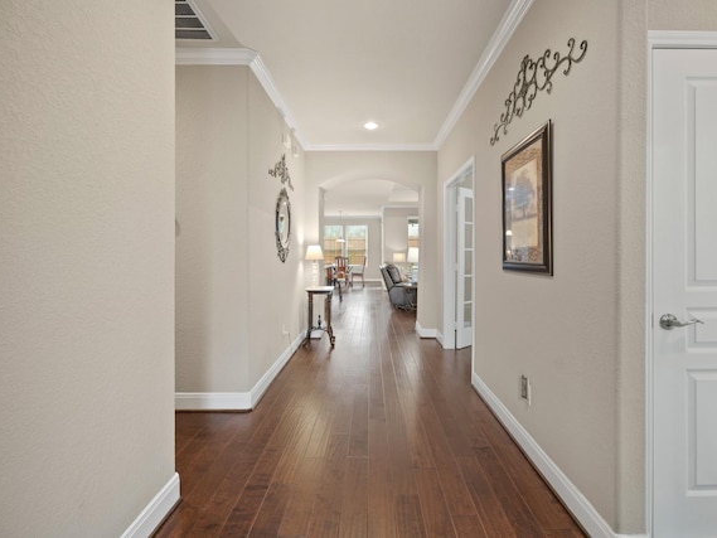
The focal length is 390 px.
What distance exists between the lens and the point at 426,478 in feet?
6.80

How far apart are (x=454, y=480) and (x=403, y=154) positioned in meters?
4.36

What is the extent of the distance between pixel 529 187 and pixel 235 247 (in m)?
2.12

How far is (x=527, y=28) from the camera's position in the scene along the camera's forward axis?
2.26 meters

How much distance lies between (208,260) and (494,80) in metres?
2.54

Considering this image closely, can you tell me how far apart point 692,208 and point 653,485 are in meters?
1.09

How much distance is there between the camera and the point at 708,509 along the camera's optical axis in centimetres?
148

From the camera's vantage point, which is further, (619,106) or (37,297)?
(619,106)

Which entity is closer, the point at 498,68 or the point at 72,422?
the point at 72,422

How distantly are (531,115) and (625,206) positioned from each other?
1.01 metres

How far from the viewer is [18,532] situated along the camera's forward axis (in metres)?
1.08

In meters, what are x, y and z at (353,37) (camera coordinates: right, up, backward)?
(-0.03, 1.63, -2.76)

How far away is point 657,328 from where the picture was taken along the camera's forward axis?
1474 mm

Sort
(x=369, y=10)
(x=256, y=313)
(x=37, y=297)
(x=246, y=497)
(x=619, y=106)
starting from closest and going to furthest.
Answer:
(x=37, y=297) < (x=619, y=106) < (x=246, y=497) < (x=369, y=10) < (x=256, y=313)

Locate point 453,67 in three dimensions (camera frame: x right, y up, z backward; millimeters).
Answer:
(775, 1645, -3158)

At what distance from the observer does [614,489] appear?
1478 mm

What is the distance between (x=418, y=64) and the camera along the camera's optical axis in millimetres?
3129

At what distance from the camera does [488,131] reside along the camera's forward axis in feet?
10.0

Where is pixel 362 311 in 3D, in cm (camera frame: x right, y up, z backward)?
(9, -89, -814)

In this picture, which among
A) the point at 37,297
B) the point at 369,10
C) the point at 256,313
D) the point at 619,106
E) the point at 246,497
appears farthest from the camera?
the point at 256,313

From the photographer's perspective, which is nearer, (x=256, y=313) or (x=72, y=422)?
(x=72, y=422)

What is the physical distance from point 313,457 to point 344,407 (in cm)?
78
